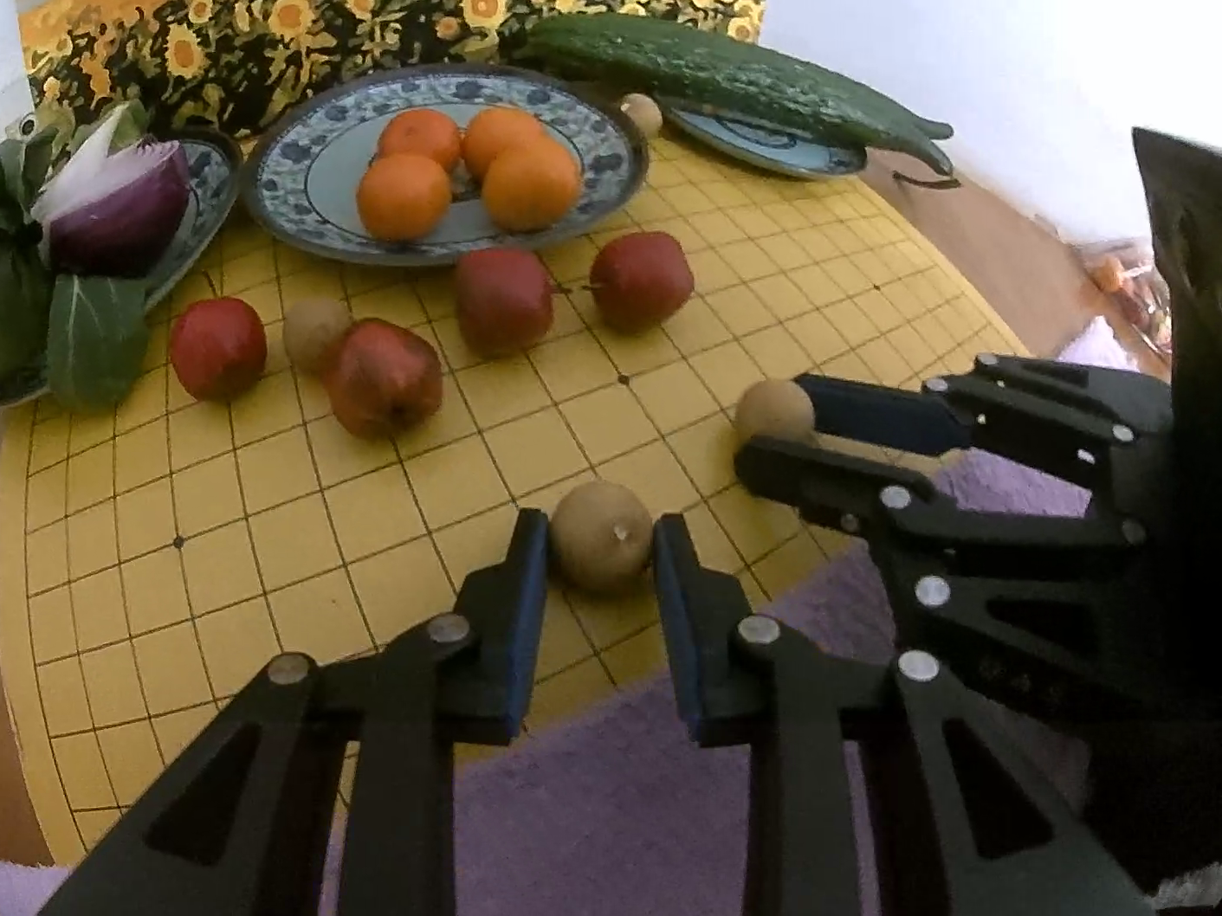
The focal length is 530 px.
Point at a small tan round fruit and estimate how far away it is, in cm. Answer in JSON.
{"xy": [600, 525], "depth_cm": 10.9}
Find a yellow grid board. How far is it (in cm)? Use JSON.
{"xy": [177, 541], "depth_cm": 10.8}
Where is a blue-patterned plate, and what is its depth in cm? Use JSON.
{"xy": [307, 166], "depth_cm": 19.7}
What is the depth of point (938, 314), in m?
0.219
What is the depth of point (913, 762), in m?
0.047
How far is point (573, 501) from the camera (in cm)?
11.6
